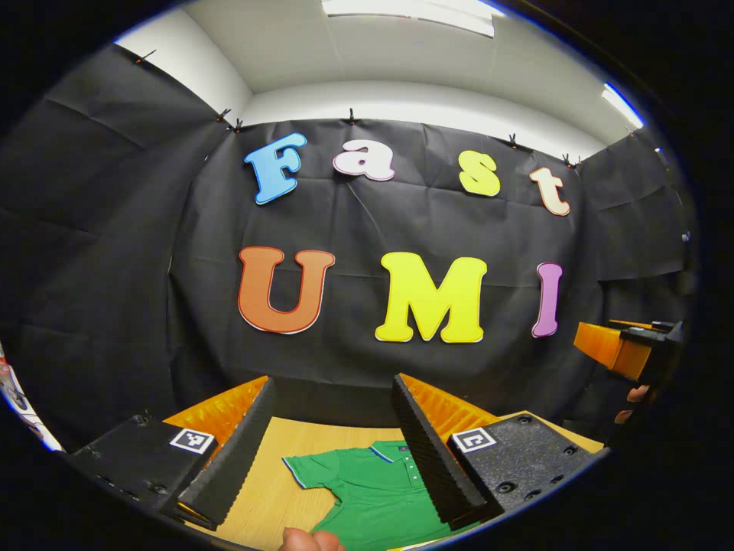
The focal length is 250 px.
<question>How far away does point <180, 226> sit from the point where this was shot?</question>
<answer>65.1 centimeters</answer>
<question>the depth at point <362, 280>?</question>
<answer>70.3 centimeters</answer>
<question>Which lies at a shorter distance from the camera: point <449, 229> or point <295, 406>?</question>
<answer>point <295, 406></answer>
